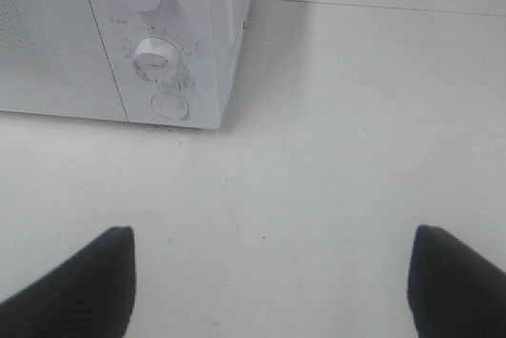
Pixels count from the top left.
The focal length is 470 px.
How far is the round button at (170, 106) from my fingertips, in cm? Format: JSON
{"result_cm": 35.1}
The microwave at (116, 23) within 20 centimeters of the fingers' ends? Format: JSON
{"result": false}
